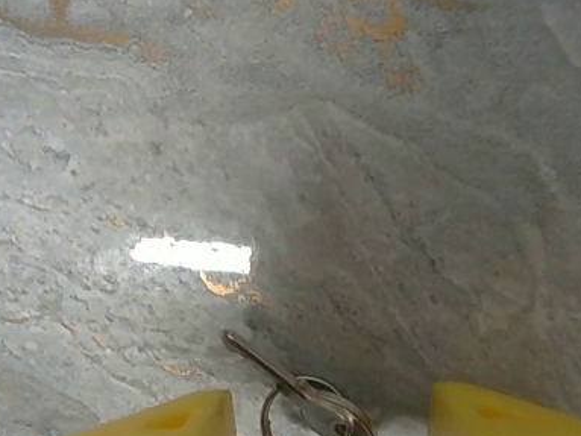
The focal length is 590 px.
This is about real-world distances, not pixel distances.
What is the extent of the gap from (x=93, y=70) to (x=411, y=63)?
5.0 centimetres

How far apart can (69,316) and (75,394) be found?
0.059 feet

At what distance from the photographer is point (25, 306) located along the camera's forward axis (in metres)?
0.12

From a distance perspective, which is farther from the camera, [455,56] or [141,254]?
[141,254]

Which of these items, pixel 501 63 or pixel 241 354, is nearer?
pixel 501 63

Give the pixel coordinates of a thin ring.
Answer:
(296, 430)

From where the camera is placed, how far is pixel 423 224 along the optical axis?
85 millimetres

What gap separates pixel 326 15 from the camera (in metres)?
0.08

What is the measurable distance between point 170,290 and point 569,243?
6.4 centimetres

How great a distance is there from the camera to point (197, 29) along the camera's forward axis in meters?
0.09

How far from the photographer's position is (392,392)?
97 millimetres

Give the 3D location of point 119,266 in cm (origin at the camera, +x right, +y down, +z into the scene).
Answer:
(-3.0, 0.8, 10.6)

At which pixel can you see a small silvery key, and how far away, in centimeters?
(288, 385), 10.2 centimeters

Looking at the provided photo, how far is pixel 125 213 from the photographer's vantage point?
0.10 m

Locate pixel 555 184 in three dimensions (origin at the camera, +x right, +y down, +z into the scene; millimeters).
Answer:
(35, -4, 77)

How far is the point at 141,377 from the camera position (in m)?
0.11

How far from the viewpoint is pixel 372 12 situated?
3.02 inches
